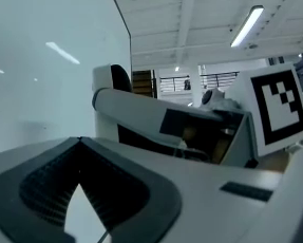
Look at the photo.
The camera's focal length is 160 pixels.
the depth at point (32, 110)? ~177 mm
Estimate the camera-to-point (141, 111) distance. ~138 mm
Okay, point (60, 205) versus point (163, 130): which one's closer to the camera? point (60, 205)
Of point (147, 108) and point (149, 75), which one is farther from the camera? point (149, 75)
